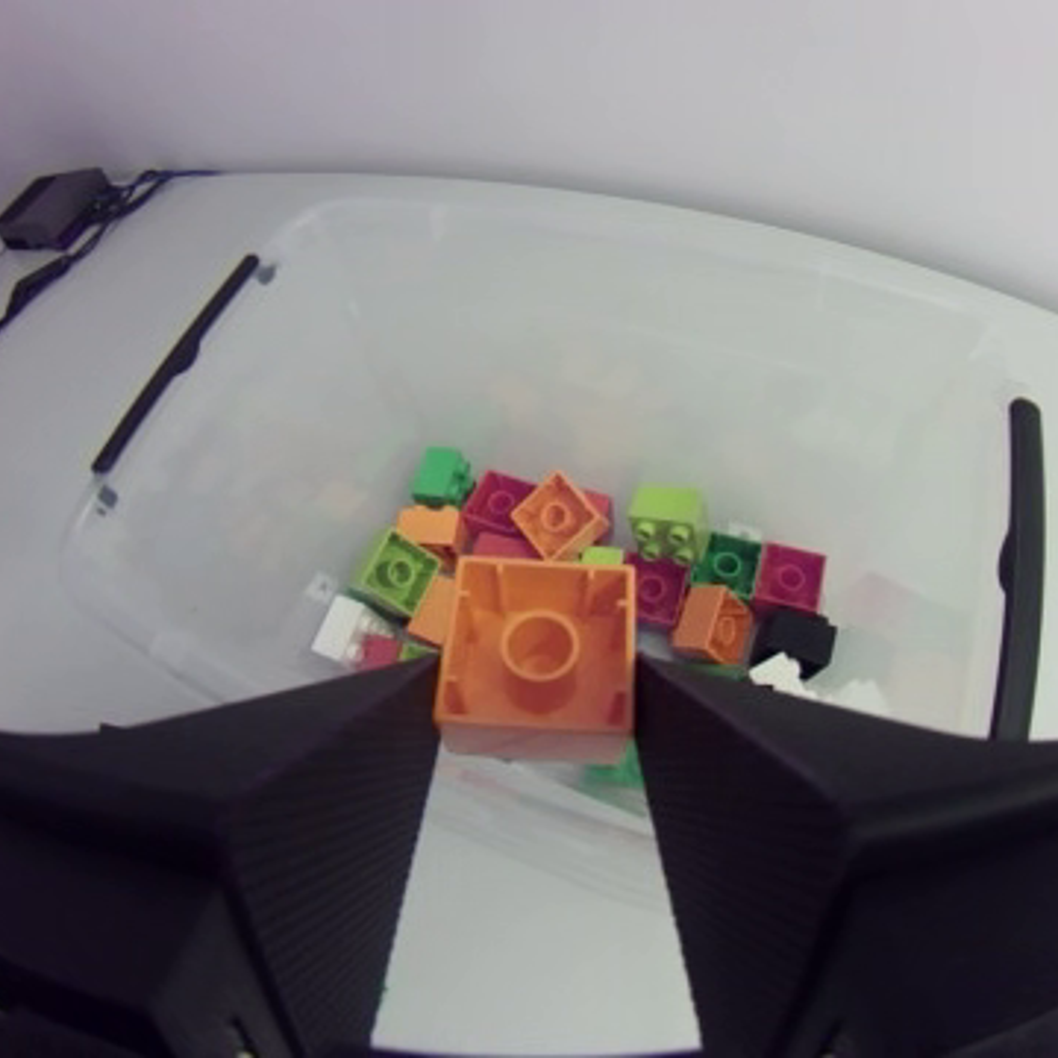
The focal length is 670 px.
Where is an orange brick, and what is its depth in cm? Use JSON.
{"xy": [536, 650], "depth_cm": 13.6}
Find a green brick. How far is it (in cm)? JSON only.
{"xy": [401, 568], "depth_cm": 31.6}
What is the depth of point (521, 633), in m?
0.133
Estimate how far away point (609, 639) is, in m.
0.137
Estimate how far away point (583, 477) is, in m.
0.330
